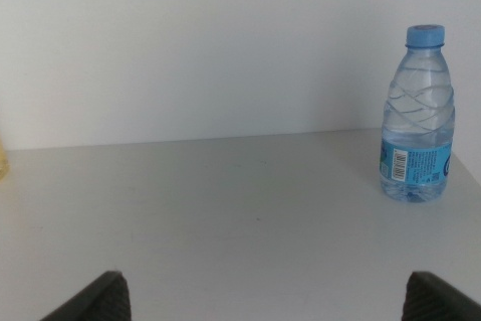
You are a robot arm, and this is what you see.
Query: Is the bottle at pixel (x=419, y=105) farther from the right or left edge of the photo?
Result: left
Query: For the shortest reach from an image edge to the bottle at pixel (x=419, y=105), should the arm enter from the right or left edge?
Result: right
